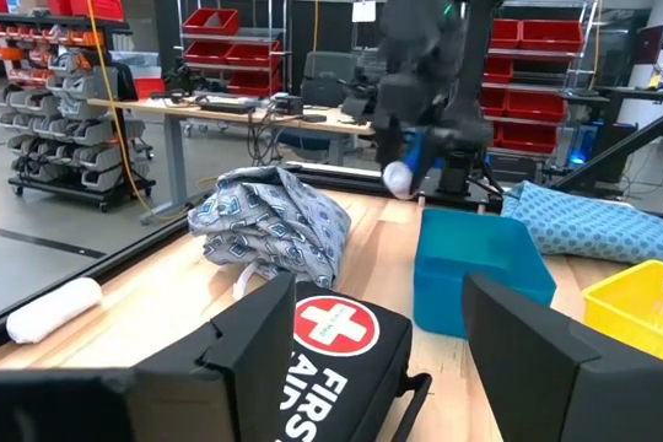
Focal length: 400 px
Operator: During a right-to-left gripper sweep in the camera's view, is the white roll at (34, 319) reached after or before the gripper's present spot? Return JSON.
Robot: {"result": "after"}
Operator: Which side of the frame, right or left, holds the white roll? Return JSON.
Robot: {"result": "left"}
